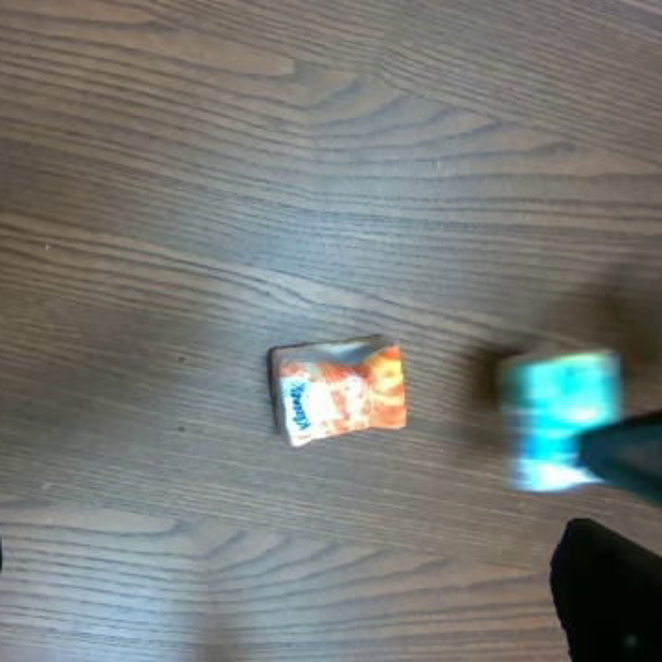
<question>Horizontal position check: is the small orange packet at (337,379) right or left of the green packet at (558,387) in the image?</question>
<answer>left</answer>
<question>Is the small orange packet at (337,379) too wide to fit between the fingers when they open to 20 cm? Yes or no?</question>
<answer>no</answer>
